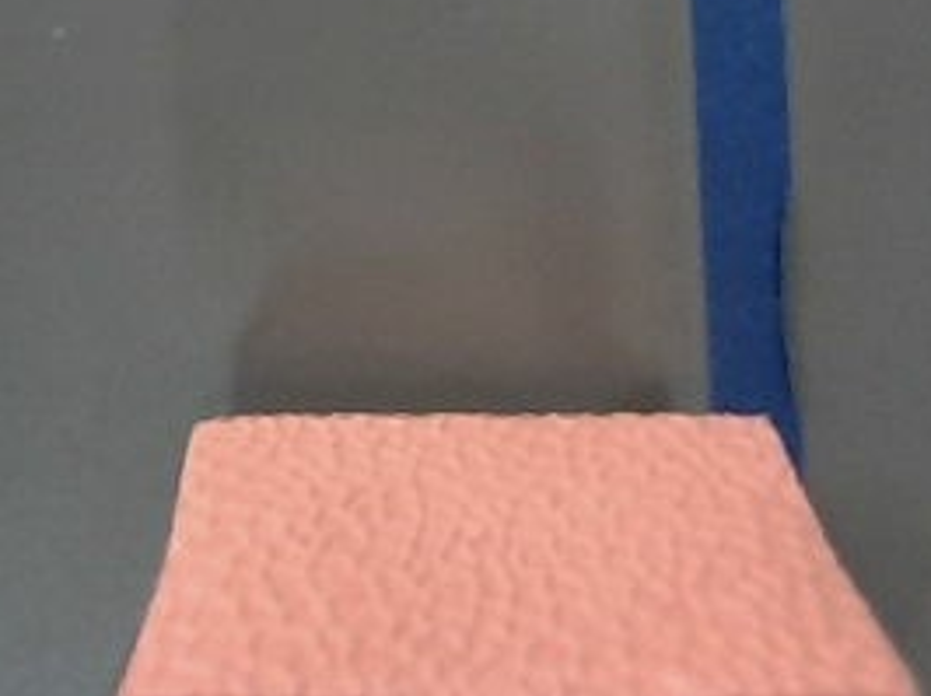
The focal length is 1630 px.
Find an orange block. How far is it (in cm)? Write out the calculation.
Pixel: (488, 680)
Endpoints: (124, 683), (911, 683)
Size in the image = 911 - 124 = 787 px
True size: about 6.1 cm
Depth = focal length * true size / size in the image = 1630 * 6.1 / 787 = 12.6 cm
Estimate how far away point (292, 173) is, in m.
0.179
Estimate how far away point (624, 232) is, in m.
0.179
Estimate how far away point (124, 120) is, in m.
0.179
